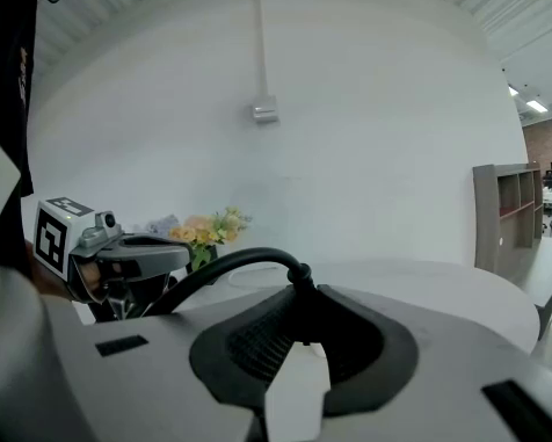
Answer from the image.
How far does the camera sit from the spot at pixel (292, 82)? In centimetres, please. 56.5 cm
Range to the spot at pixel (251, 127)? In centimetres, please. 60.2 cm
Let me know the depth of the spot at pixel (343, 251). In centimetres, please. 64.7 cm
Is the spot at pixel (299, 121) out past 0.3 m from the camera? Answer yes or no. yes
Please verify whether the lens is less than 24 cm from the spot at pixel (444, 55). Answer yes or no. no
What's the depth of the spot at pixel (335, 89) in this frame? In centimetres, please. 55.7 cm
